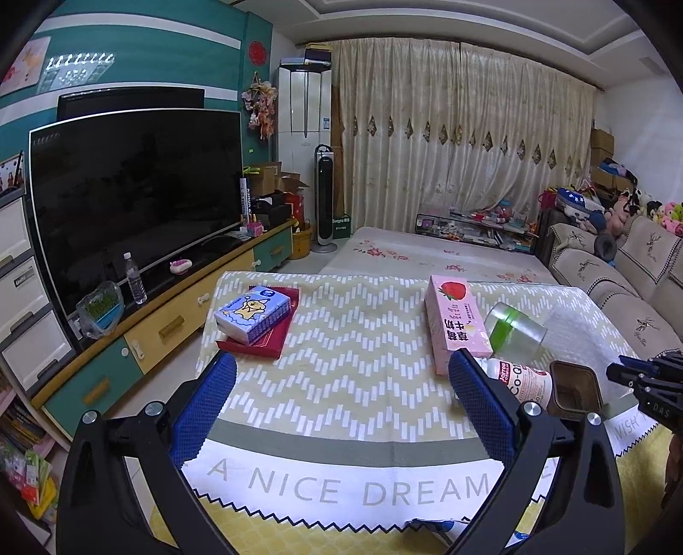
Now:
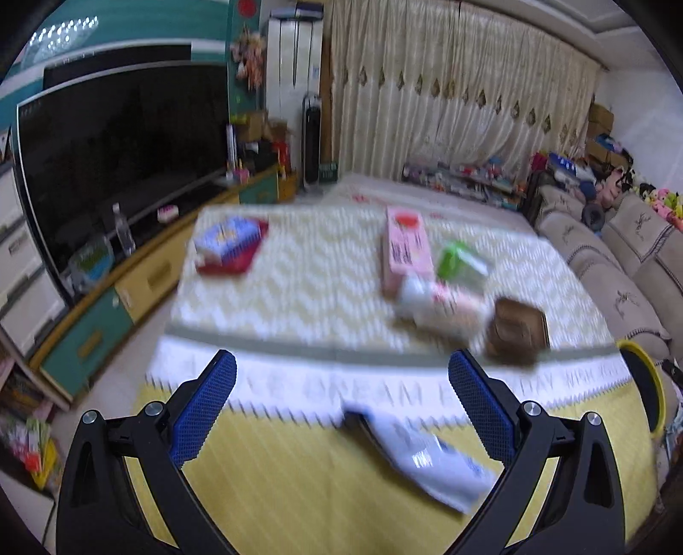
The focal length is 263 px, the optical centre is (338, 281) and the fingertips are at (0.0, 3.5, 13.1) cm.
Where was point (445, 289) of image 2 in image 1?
[509, 368]
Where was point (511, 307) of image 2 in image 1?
[564, 370]
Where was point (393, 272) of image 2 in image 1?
[449, 350]
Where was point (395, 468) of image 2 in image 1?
out of view
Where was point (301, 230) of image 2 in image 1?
[336, 302]
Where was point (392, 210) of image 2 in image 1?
[437, 279]
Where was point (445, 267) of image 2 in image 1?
[498, 338]
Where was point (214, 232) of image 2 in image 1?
[238, 305]
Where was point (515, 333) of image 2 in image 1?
[569, 398]
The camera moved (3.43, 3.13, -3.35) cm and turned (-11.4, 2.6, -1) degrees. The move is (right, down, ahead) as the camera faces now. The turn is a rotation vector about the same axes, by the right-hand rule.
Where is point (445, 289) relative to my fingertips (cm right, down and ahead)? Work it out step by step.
Match in image 1: (509, 368)
Lens distortion: too large to triangulate
Depth by eye ≈ 22.7 cm
Right of the camera ≈ 9.8 cm
Down from the camera ≈ 0.8 cm
From the fingertips = (right, down, depth) - fingertips = (9.8, 0.8, 22.7) - (0.0, 3.5, 13.1) = (9.8, -2.7, 9.6) cm
If I closed now, would that point be between the fingertips? no
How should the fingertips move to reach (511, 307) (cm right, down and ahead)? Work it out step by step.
Match in image 1: (564, 370)
Lens distortion: too large to triangulate
Depth by eye ≈ 24.6 cm
Right of the camera ≈ 19.2 cm
Down from the camera ≈ 2.9 cm
From the fingertips = (right, down, depth) - fingertips = (19.2, 2.9, 24.6) - (0.0, 3.5, 13.1) = (19.2, -0.6, 11.5) cm
If I closed now, would that point be between the fingertips? no
